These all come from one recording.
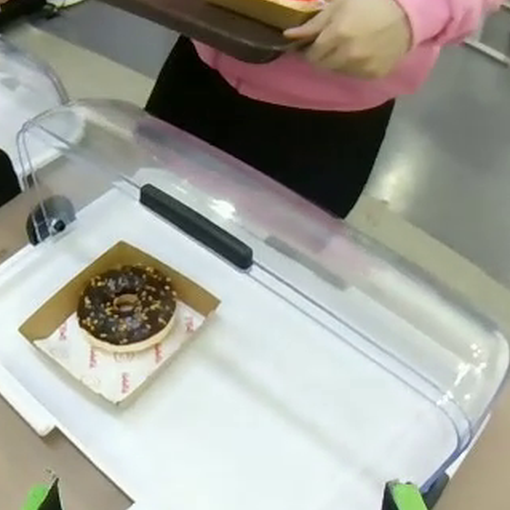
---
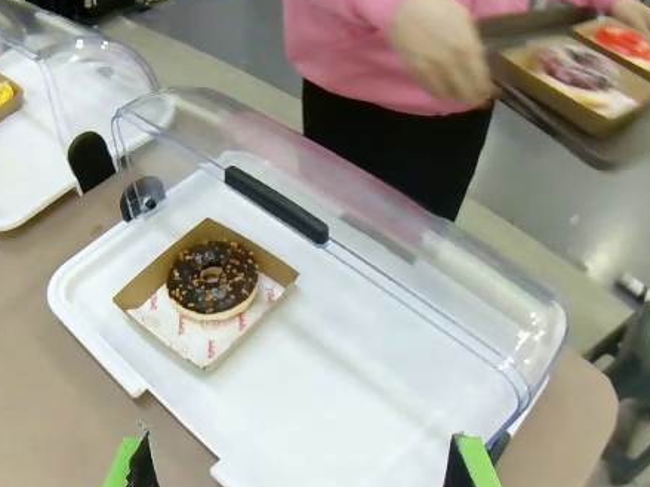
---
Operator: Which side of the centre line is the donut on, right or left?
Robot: left
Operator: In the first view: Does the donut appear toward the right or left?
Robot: left
